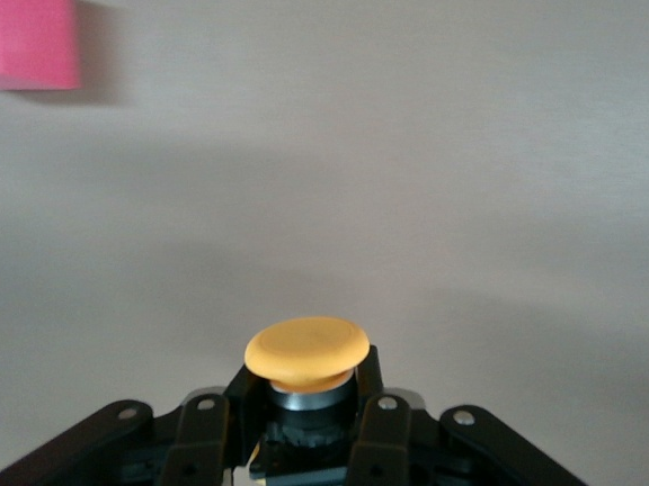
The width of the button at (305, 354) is 3.6 centimetres.
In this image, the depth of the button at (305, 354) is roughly 12.1 centimetres.
